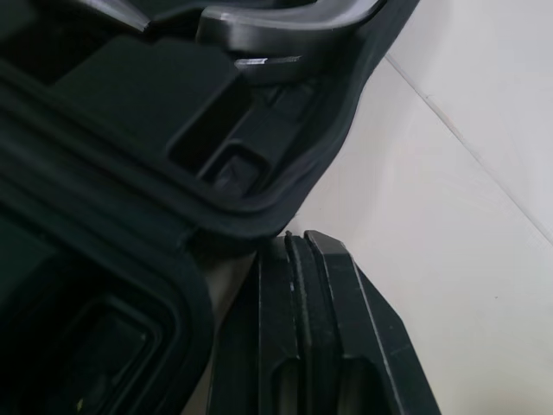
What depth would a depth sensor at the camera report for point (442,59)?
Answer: 0.166 meters
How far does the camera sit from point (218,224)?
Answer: 0.066 meters
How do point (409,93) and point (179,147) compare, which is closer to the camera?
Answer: point (179,147)
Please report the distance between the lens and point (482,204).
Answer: 0.132 meters
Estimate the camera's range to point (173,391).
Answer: 0.061 meters
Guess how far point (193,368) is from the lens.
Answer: 0.061 meters
